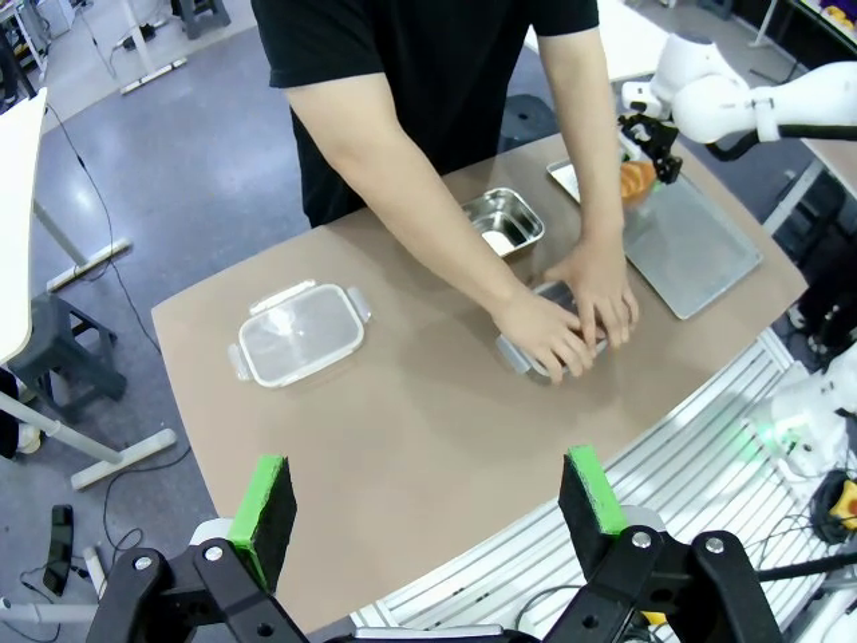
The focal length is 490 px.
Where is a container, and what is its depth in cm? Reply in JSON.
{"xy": [304, 328], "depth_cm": 75.8}
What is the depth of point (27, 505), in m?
1.402
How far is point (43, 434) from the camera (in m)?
1.546
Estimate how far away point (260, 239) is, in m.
1.953
